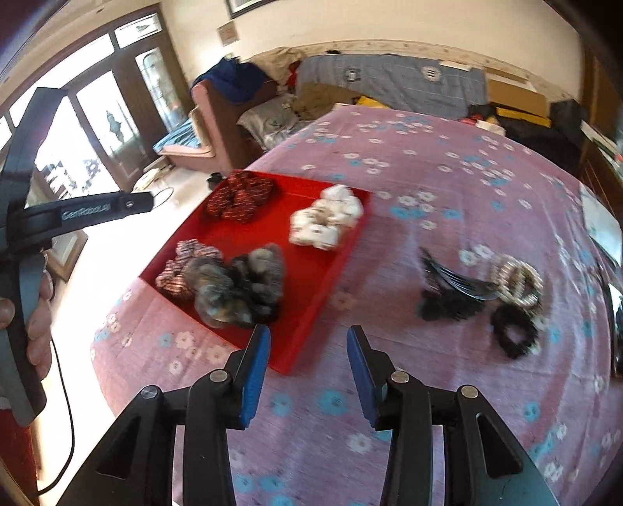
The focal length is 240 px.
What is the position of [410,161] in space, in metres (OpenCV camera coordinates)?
(0.185, -0.192, 0.372)

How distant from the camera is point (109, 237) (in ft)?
6.324

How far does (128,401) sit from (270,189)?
355 millimetres

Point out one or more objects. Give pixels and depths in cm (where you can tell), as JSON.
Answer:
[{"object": "striped scrunchie", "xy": [178, 266]}, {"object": "white scrunchie", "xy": [327, 217], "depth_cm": 27.8}, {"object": "pearl band", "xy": [516, 281]}, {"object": "black scrunchie", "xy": [513, 331]}, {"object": "dark red scrunchie", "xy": [239, 198], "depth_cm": 32.4}, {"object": "grey furry scrunchie", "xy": [241, 283], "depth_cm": 22.0}]

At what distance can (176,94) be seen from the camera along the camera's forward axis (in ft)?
7.784

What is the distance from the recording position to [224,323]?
0.206 meters

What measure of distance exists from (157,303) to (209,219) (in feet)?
0.480

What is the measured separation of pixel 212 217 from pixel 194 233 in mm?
38

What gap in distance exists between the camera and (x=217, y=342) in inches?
9.26

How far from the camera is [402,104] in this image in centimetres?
116.4

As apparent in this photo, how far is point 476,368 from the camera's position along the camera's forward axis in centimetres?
17.1

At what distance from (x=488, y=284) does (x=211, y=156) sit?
81.79 inches

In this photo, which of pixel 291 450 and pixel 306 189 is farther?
pixel 306 189

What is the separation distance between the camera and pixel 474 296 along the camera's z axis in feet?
0.607

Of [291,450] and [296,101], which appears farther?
[296,101]

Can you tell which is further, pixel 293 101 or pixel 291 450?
pixel 293 101

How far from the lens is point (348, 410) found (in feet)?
0.583

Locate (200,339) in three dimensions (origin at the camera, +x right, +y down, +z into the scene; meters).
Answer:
(-0.120, 0.080, 0.239)
